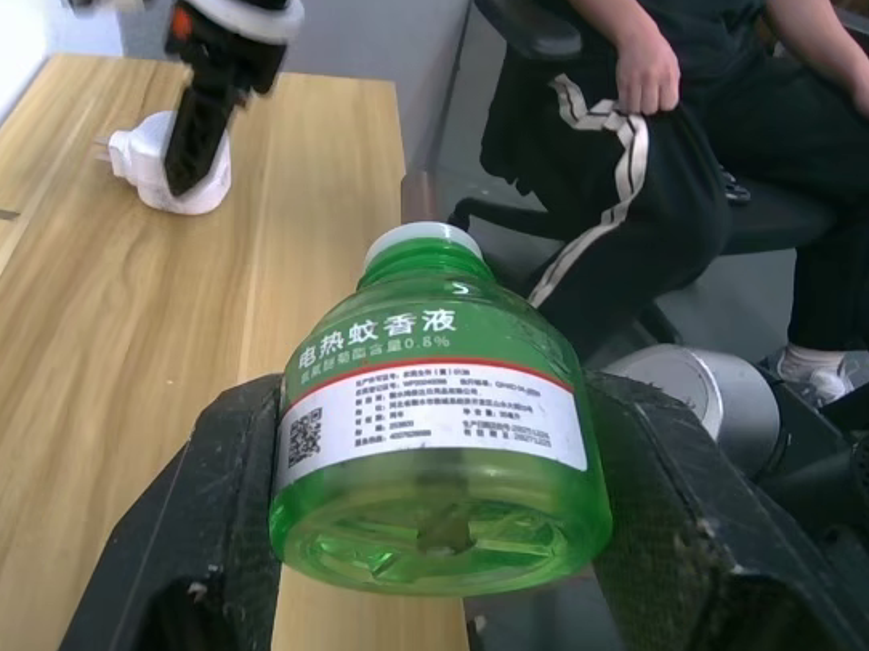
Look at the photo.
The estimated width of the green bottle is 3.8 centimetres.
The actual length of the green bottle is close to 5.8 centimetres.
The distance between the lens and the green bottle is 6.6 centimetres.
